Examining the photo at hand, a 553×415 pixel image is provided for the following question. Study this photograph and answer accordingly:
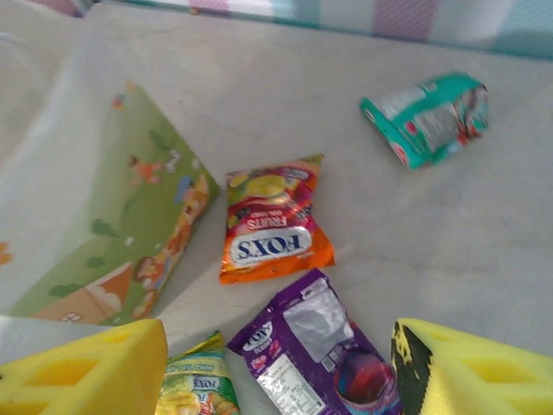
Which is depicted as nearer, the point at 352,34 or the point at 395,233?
the point at 395,233

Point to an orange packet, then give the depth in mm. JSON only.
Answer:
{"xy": [272, 223], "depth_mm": 395}

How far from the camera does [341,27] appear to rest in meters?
0.559

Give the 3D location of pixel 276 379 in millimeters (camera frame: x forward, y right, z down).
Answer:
(332, 4, 168)

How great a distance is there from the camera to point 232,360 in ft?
1.238

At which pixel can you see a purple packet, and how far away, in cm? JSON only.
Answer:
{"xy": [316, 350], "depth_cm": 33.9}

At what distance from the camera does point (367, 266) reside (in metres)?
0.394

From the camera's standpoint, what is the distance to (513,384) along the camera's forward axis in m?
0.059

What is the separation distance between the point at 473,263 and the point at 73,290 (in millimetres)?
399

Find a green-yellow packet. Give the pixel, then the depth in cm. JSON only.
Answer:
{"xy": [193, 385], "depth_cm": 34.7}

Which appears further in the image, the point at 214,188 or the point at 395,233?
the point at 214,188

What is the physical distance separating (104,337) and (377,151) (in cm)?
42.5

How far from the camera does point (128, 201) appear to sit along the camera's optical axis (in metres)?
0.288

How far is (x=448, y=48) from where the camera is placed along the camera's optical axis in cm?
49.6

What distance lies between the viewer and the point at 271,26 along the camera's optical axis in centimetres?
57.9

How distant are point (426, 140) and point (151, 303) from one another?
0.379 m

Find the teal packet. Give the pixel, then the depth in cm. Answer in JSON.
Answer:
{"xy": [427, 117], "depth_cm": 41.1}

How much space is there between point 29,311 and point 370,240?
33.8cm

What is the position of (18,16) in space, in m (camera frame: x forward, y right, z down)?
(0.258, -0.194, -0.147)

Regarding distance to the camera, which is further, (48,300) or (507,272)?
(507,272)

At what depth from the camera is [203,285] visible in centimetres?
41.8
